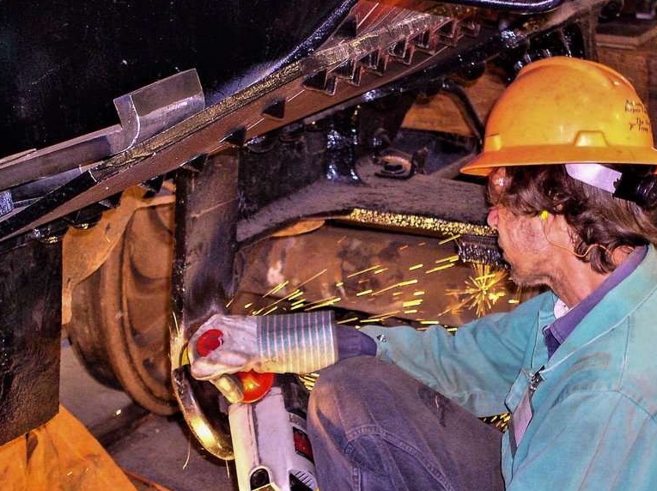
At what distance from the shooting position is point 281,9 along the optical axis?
2.09 m

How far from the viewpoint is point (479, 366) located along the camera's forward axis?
2.59m

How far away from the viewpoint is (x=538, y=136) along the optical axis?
7.08 feet

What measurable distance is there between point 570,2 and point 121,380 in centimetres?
210

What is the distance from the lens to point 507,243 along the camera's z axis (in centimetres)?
216

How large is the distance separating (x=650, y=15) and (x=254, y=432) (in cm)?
259

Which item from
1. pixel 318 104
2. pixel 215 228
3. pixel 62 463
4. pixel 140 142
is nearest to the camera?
pixel 140 142

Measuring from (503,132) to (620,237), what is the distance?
1.25 feet

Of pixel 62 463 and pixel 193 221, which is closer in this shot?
pixel 193 221

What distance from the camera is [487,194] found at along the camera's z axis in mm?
2318

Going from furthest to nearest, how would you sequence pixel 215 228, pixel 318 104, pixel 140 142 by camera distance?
1. pixel 215 228
2. pixel 318 104
3. pixel 140 142

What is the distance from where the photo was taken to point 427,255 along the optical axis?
3249mm

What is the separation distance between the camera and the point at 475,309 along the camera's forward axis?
10.5ft

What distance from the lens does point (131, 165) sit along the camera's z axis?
1821mm

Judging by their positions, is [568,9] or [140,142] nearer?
[140,142]

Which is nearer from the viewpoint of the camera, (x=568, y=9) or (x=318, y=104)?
(x=318, y=104)

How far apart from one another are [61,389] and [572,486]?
9.19 feet

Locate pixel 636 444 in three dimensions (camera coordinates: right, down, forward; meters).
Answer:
(0.57, 0.37, 1.77)

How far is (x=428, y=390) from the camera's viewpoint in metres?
2.53

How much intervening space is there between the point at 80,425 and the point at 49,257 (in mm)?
1305

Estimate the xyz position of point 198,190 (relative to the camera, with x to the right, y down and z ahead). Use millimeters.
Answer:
(-351, -150, 2640)

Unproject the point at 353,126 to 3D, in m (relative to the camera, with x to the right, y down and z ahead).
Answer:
(0.08, -0.39, 3.18)

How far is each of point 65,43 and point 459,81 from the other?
1.64 metres
